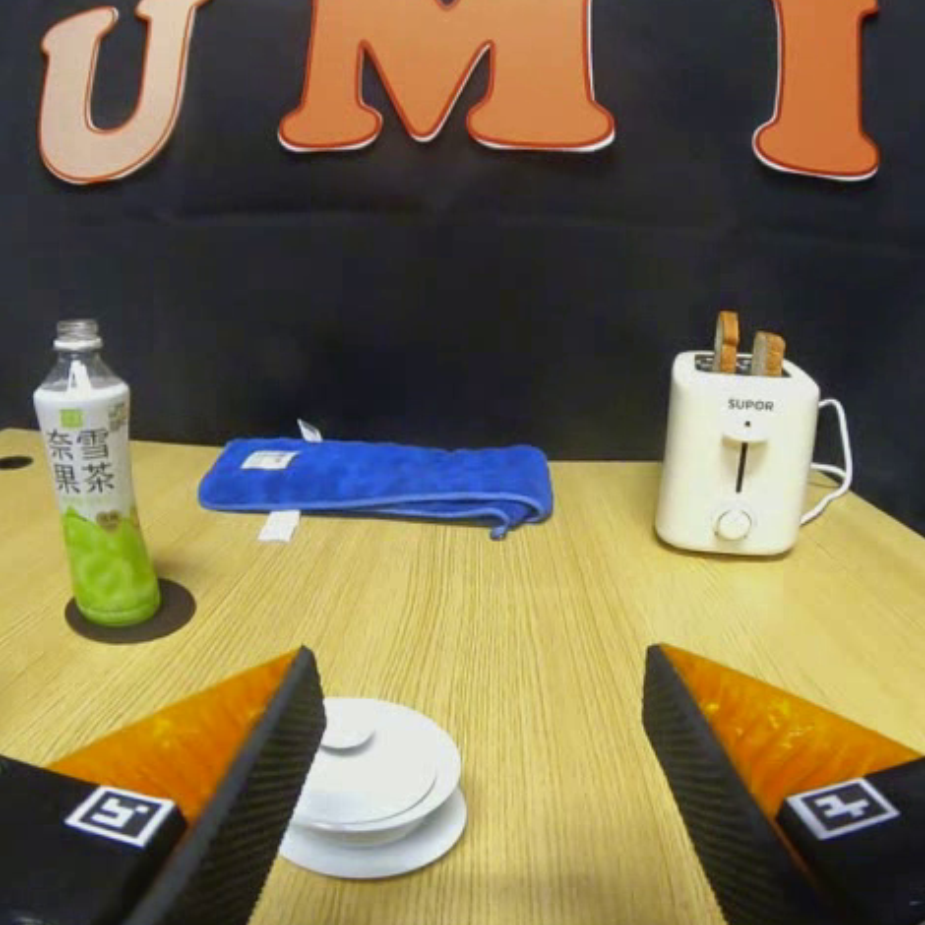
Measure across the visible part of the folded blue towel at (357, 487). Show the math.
Real size ≈ 35.2 cm
Edge pixels: (201, 483), (551, 493)
Apparent size = √((551 - 201)² + (493 - 483)²) = 350 px
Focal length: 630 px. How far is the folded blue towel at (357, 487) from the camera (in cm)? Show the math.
Depth = focal length × real size / apparent size = 630 × 35.2 / 350 = 63.4 cm
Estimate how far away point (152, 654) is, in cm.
31.4
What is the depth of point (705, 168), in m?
0.654
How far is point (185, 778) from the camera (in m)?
0.081
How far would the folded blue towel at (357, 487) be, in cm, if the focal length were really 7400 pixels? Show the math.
Depth = focal length × real size / apparent size = 7400 × 35.2 / 350 = 744.2 cm
